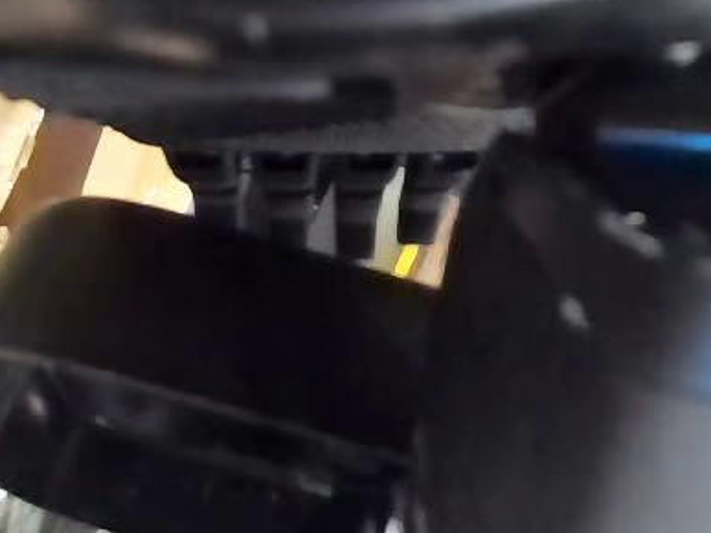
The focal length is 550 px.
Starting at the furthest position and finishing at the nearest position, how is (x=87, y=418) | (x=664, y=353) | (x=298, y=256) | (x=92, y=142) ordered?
(x=92, y=142), (x=87, y=418), (x=298, y=256), (x=664, y=353)

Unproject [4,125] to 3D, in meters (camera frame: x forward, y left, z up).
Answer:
(0.344, 0.230, 0.092)

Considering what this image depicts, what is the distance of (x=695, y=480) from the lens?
0.161 ft

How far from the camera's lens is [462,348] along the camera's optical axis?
0.071 m

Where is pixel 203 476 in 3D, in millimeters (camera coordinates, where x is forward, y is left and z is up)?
(201, 56, -76)

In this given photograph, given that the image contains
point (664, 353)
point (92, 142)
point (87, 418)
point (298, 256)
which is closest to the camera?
point (664, 353)

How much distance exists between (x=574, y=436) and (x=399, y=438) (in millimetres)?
45

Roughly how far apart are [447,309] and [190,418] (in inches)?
5.67

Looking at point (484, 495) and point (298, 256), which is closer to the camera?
point (484, 495)

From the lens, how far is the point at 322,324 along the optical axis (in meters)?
0.113

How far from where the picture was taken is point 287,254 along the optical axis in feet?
0.380

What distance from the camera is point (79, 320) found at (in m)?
0.104

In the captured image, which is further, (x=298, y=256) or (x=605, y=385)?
(x=298, y=256)

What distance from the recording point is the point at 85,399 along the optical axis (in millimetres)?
178

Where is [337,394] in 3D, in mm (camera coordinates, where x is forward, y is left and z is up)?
(109, 4, -25)

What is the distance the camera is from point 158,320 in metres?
0.107

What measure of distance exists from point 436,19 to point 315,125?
19 millimetres

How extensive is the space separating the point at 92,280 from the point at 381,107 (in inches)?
2.97

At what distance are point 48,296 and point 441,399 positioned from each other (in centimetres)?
7.8

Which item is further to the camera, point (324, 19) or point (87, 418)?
point (87, 418)

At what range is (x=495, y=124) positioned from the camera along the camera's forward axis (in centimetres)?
6.4

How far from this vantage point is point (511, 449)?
6.3 cm

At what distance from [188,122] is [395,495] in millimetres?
108
